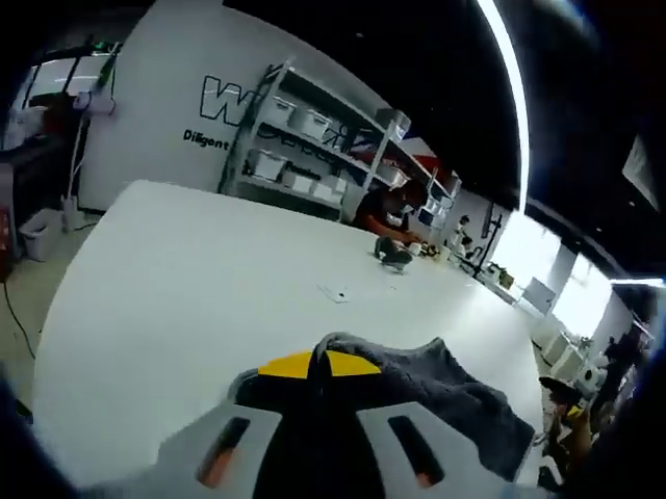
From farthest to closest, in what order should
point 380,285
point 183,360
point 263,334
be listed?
point 380,285, point 263,334, point 183,360

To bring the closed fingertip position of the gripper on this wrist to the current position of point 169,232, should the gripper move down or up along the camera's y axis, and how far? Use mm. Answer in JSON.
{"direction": "up", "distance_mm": 90}

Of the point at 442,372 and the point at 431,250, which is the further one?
the point at 431,250

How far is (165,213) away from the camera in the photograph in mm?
418

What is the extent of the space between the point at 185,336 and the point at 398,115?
9.989 feet

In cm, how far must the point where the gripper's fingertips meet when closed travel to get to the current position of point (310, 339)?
17.1

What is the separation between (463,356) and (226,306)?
47.5 centimetres

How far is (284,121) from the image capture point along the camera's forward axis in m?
1.719

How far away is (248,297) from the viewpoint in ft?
1.001

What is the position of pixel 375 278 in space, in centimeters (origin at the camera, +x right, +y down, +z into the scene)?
(13.6, 7.4, 60.9)

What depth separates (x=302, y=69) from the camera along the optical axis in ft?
6.256

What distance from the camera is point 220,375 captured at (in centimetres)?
17.0

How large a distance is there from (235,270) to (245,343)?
0.161 metres

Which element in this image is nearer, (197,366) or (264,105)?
(197,366)

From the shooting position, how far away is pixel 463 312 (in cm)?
65.2

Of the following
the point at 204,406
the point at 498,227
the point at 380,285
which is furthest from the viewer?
the point at 498,227

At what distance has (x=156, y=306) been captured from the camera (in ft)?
0.657

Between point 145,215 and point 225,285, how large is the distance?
291mm

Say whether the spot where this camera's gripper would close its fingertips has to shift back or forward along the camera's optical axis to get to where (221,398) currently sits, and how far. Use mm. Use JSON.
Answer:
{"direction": "forward", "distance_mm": 23}

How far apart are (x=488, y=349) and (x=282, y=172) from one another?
8.053 ft

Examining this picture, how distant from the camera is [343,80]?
2.253 m

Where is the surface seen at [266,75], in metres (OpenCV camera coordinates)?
(-0.642, -1.886, 1.716)

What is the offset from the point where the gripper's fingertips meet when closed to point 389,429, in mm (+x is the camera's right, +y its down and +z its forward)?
(22, 6, -74)

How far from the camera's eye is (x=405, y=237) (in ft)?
4.417

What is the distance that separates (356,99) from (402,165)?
5.234ft

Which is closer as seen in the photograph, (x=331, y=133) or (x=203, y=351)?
(x=203, y=351)

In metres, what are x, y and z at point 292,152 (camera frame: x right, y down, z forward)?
(-0.414, -1.209, 2.457)
